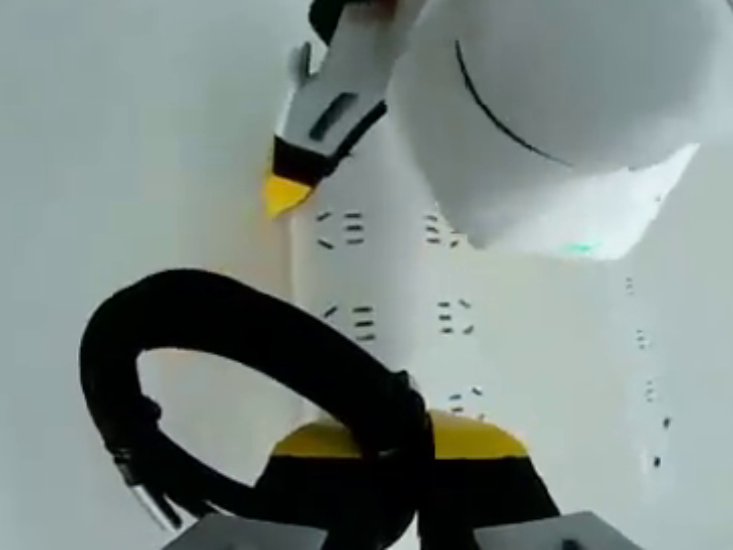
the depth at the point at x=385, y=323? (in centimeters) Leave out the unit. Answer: 21.2
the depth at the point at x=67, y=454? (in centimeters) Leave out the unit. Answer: 16.8
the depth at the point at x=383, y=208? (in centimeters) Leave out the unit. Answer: 22.3
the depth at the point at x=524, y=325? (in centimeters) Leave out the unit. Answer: 26.3
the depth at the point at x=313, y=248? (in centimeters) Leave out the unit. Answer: 21.9
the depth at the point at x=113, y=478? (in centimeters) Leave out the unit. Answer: 17.3
